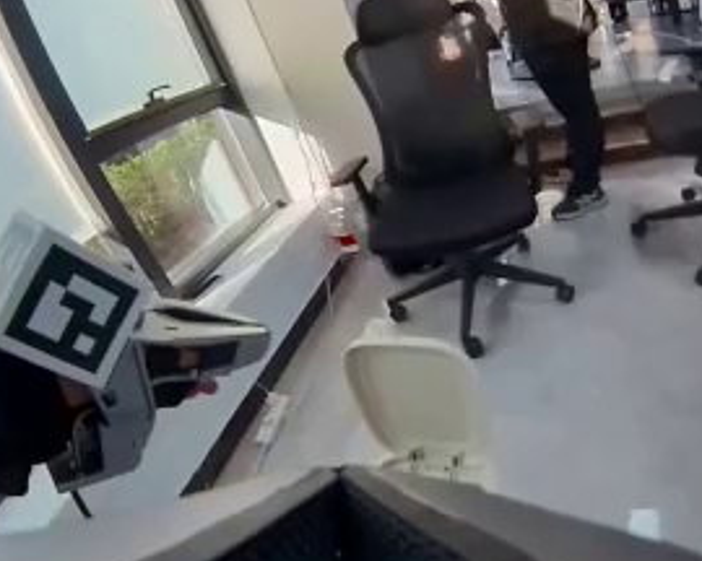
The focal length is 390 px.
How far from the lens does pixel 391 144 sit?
4.511 ft

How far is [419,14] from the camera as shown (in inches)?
45.59

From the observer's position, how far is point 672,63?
2335 mm

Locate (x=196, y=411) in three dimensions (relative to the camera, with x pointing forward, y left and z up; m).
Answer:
(1.141, 0.477, -0.408)

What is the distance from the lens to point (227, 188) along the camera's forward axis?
190.3 cm

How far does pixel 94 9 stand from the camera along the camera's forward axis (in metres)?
1.17

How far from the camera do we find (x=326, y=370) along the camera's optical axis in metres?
1.42

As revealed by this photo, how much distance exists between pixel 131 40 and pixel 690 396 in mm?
2217

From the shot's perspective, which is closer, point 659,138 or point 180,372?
point 180,372

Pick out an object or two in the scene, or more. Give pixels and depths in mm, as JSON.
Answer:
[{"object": "raised lid", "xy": [412, 393], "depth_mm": 505}]

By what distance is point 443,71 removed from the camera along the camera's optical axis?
121.0 cm

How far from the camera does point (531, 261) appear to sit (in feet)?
4.94

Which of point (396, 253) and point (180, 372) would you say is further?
point (396, 253)

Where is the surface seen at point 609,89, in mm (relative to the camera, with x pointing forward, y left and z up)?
(2223, -1745, 1278)

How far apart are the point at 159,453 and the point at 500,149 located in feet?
4.69

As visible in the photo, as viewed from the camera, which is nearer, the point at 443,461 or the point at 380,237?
the point at 443,461

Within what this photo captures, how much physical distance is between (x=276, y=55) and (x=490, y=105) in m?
0.97

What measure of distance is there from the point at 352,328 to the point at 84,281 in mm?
1424
